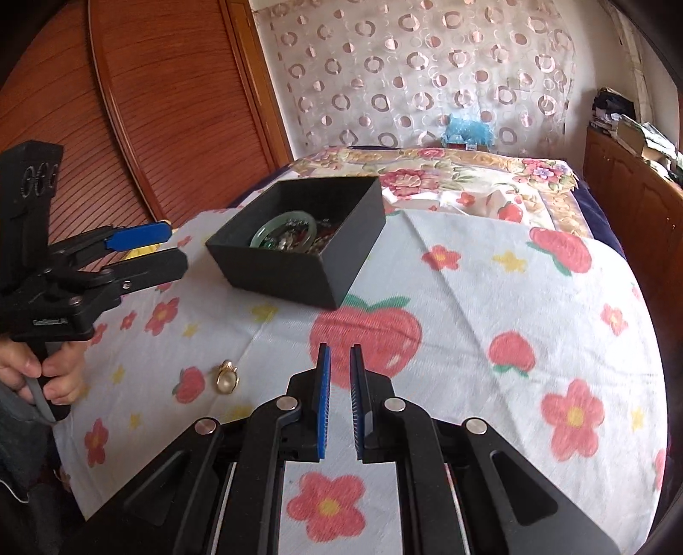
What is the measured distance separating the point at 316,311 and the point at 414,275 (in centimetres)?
8.5

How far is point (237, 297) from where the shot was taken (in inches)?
9.34

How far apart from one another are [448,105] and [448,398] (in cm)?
197.7

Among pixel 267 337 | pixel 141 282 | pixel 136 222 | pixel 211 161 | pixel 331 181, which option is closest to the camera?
pixel 141 282

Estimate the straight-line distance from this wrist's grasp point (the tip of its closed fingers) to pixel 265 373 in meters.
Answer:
0.073

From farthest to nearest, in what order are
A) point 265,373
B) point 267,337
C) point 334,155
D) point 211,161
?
point 334,155
point 211,161
point 267,337
point 265,373

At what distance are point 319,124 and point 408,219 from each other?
6.746 feet

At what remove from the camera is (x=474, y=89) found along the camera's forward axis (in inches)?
48.66

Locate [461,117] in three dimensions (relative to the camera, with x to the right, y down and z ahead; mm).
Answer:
(855, -1205, 1433)

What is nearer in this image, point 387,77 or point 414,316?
point 414,316

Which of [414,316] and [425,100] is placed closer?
[414,316]

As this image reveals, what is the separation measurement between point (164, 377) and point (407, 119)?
2030mm

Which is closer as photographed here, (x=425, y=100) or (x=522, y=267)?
(x=522, y=267)

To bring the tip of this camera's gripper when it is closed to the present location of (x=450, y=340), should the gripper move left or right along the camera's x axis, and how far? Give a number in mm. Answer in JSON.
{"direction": "right", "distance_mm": 72}

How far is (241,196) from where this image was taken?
3.379ft

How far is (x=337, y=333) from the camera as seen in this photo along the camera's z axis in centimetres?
18.5

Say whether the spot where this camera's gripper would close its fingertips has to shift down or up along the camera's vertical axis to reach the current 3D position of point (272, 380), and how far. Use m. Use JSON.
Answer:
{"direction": "down", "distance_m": 0.027}

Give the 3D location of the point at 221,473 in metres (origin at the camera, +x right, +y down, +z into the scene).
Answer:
(-0.035, 0.055, 0.057)

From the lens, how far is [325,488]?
111 mm

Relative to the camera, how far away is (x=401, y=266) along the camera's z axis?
221 millimetres

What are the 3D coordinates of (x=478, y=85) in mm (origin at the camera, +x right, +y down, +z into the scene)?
(937, -1373, 1195)

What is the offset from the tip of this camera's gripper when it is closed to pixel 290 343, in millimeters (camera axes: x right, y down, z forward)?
(-38, 4, 59)

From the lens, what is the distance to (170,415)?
0.156 m

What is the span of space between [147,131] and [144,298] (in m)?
0.763

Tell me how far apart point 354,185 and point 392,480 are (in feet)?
0.797

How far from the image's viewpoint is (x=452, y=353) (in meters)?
0.154

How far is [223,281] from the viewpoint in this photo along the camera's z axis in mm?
263
